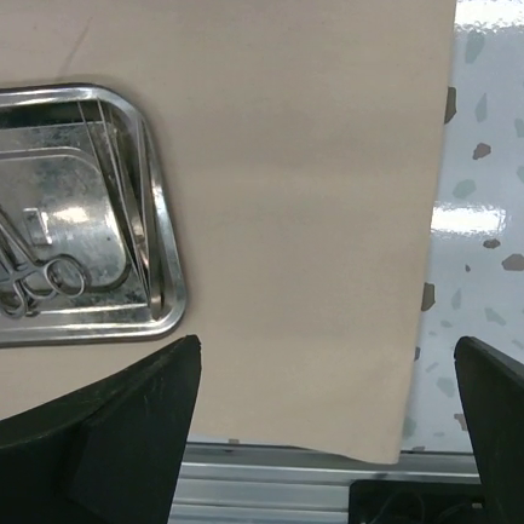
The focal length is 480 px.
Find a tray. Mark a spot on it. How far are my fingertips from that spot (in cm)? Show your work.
Where the fingertips would meet: pixel (327, 348), depth ≈ 14.9 cm
Tray: pixel (29, 144), depth ≈ 28.2 cm
Forward = object depth - fingertip depth = 28.2 - 14.9 = 13.3 cm
Right of the fingertips ≈ -17.9 cm
Down from the fingertips ≈ -10.5 cm
Total distance = √(forward² + right² + down²) = √(13.3² + (-17.9)² + (-10.5)²) = 24.6 cm
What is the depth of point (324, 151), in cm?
27.8
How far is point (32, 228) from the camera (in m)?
0.30
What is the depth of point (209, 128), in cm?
27.5
